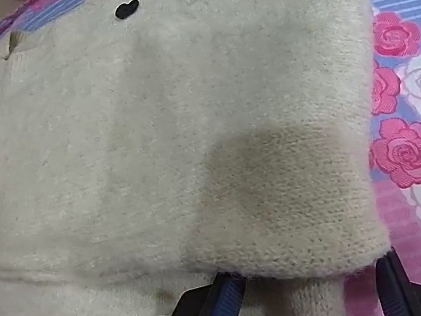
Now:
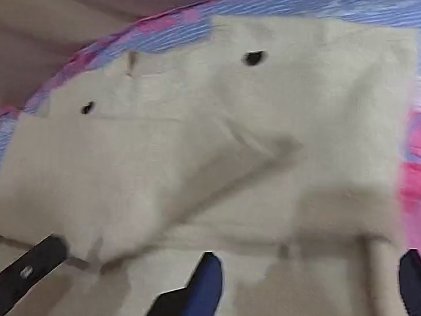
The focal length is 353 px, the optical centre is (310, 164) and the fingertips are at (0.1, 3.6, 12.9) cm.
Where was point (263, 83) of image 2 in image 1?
[137, 36]
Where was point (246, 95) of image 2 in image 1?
[118, 54]
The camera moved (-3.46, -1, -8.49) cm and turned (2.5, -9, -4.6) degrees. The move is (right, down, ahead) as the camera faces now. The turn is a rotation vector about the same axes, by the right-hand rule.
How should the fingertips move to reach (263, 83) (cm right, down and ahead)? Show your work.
Same point in image 1: (137, 36)
Lens distortion: too large to triangulate
Depth by eye: about 30.1 cm
Right of the camera: about -4.2 cm
Down from the camera: about -7.1 cm
Offset = (right, down, depth) - fingertips = (-4.2, -7.1, 30.1) - (0.1, 3.6, 12.9) = (-4.3, -10.7, 17.2) cm
If I closed now, would that point be between the fingertips? no
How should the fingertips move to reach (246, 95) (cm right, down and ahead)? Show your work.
Same point in image 1: (118, 54)
Lens distortion: too large to triangulate
Depth by eye: about 29.9 cm
Right of the camera: about -5.6 cm
Down from the camera: about -5.9 cm
Offset = (right, down, depth) - fingertips = (-5.6, -5.9, 29.9) - (0.1, 3.6, 12.9) = (-5.7, -9.5, 17.0) cm
If I closed now, would that point be between the fingertips? no
